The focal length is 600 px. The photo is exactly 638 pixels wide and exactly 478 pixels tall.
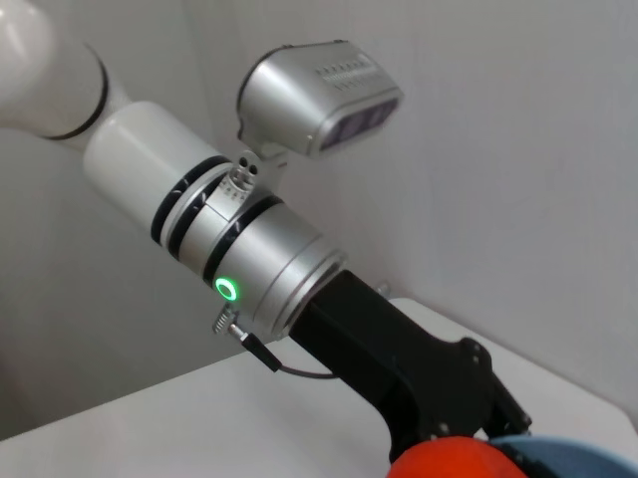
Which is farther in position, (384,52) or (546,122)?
(384,52)

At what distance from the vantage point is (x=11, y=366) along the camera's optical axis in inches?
51.61

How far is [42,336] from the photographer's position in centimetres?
130.2

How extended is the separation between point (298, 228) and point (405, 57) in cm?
36.2

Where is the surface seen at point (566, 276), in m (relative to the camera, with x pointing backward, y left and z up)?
(-0.542, -0.215, -0.032)

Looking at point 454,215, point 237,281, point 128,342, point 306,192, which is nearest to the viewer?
point 237,281

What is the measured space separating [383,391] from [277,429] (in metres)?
0.315

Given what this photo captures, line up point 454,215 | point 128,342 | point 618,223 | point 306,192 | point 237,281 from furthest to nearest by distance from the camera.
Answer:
point 128,342
point 306,192
point 454,215
point 618,223
point 237,281

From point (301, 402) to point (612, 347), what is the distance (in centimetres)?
30.9

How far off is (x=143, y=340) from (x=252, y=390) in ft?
2.535

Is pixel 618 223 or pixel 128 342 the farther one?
pixel 128 342

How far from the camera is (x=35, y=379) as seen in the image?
4.398 ft

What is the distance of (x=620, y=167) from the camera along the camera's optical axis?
45.6 centimetres

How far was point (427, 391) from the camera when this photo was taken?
313 mm

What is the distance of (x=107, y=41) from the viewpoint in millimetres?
1129

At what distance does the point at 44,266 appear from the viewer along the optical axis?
4.076 feet

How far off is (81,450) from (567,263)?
52.8 cm

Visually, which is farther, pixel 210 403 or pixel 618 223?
pixel 210 403

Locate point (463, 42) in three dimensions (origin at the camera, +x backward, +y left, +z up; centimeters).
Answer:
(-56.1, -12.7, 18.3)

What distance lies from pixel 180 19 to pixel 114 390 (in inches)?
33.26

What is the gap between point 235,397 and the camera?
0.684 metres

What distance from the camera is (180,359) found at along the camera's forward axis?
4.734ft

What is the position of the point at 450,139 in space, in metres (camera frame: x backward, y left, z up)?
(-0.621, -0.127, 0.103)
